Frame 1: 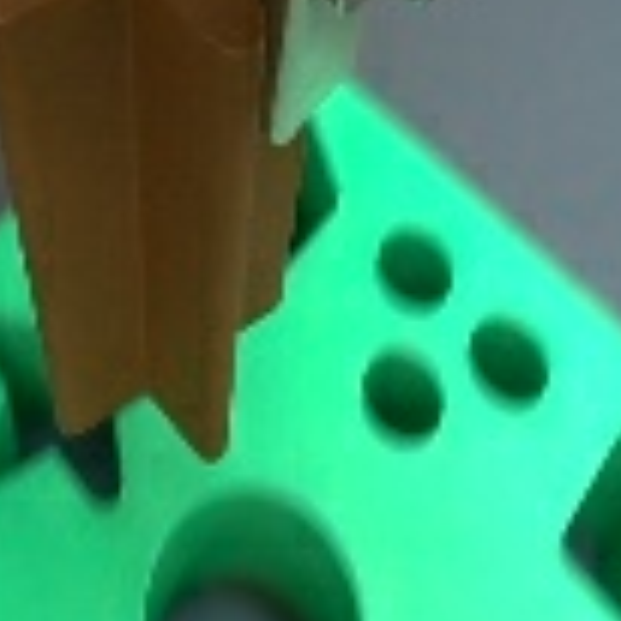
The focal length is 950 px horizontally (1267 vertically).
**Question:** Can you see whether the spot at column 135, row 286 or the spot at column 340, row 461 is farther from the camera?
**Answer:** the spot at column 340, row 461

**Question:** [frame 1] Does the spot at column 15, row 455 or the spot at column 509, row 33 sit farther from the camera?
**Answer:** the spot at column 509, row 33

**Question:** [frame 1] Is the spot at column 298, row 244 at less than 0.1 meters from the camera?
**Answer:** nope

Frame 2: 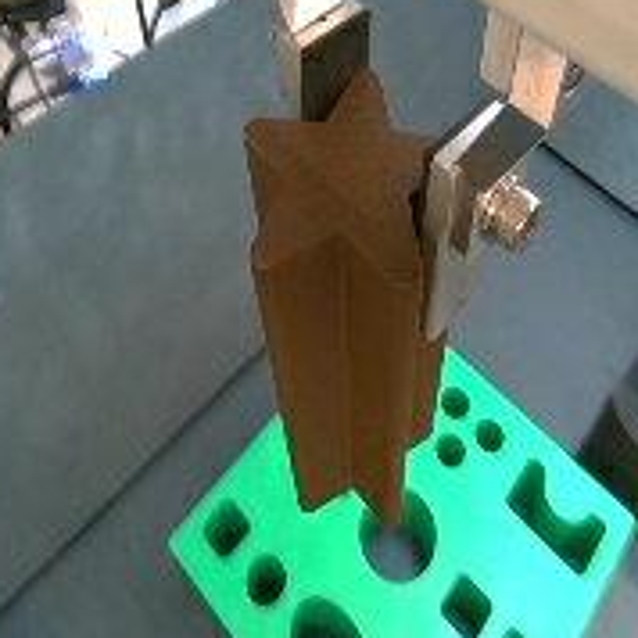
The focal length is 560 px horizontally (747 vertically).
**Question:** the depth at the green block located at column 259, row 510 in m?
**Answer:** around 0.394 meters

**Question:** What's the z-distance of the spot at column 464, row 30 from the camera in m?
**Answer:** around 0.640 meters

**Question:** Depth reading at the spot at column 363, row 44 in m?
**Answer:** around 0.147 meters

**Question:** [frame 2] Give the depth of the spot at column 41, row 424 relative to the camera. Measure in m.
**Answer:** around 0.415 meters

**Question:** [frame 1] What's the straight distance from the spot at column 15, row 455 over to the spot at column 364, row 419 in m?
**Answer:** around 0.101 meters

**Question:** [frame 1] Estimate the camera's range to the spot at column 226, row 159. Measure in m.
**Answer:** around 0.122 meters

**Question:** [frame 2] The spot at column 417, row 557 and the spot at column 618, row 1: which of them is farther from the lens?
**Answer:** the spot at column 417, row 557

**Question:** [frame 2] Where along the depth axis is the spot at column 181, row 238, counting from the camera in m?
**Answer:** around 0.474 meters

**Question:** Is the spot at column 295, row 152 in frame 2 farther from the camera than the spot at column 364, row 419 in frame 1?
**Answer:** nope

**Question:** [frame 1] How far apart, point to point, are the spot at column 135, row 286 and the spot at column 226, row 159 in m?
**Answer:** around 0.039 meters

